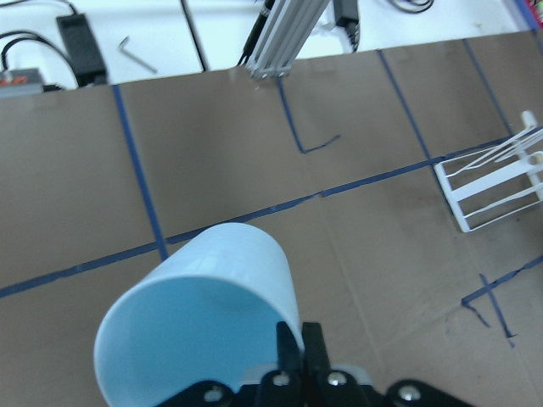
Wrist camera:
Of point (389, 393) and point (362, 218), the one farther from the camera is point (362, 218).
Point (517, 42) is at a depth of 36.1 in.
A string stretched from point (225, 248) to point (383, 239) would measure 19.6 in.
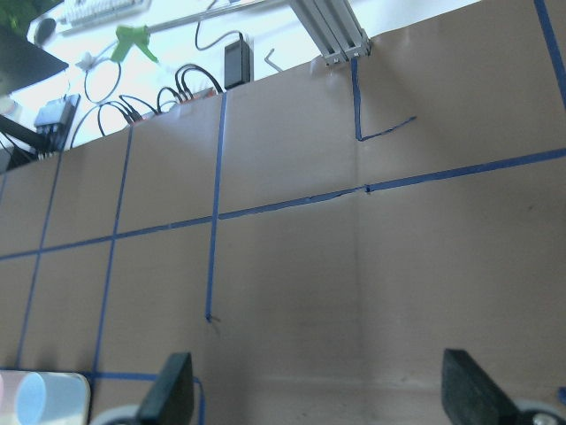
Of point (504, 224) and point (262, 40), the one farther from the camera is point (262, 40).
Point (355, 387) is at a depth of 18.6 in.
A string stretched from point (106, 394) to point (355, 387) would measure 17.0 in.
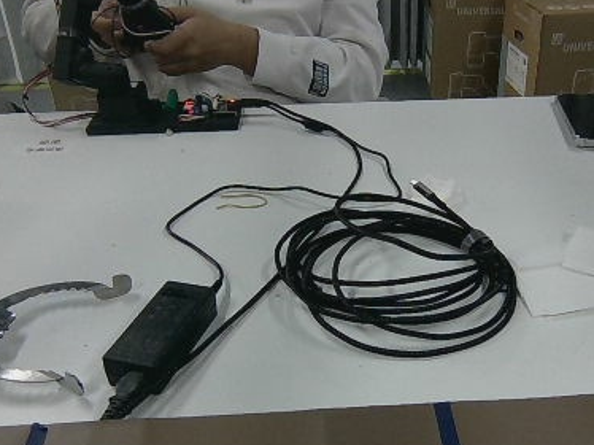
Of point (339, 188) and point (102, 359), the one farther from the camera is point (339, 188).
Point (218, 312) is at a depth of 25.8 in.
A string stretched from point (218, 312) to point (102, 359) would measure 4.6 in.
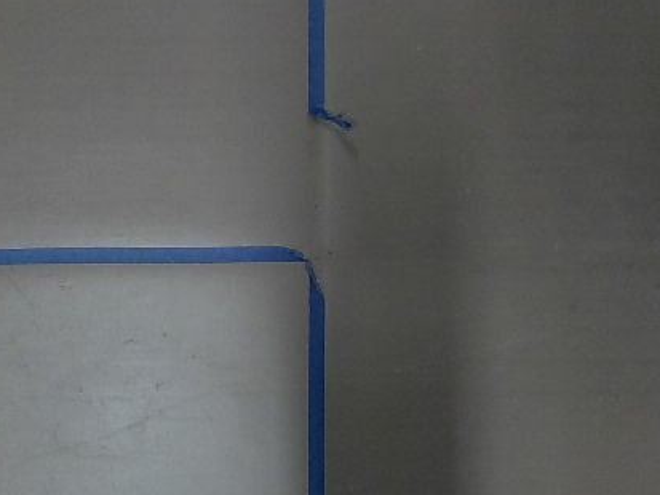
Point (408, 19) is at a depth of 17.9 in.
A string stretched from point (363, 53) to point (408, 19) would measure 1.3 in.
